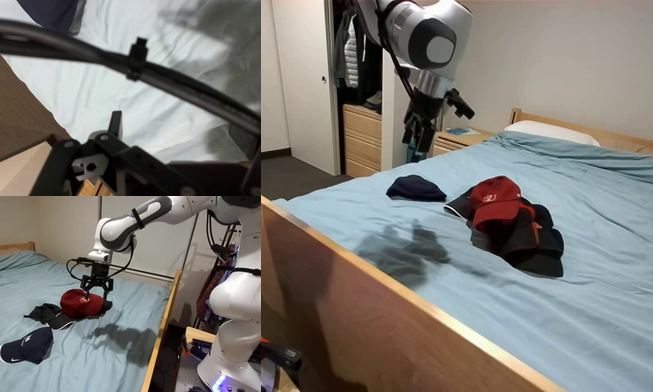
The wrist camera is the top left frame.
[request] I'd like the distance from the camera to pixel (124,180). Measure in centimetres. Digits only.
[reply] 9.7
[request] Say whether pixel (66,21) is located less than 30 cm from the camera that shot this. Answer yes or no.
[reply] No.
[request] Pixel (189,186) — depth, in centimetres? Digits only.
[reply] 7.0
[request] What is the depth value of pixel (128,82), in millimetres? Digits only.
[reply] 431
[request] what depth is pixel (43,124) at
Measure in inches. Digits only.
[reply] 67.6
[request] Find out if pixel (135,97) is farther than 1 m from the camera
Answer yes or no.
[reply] No.
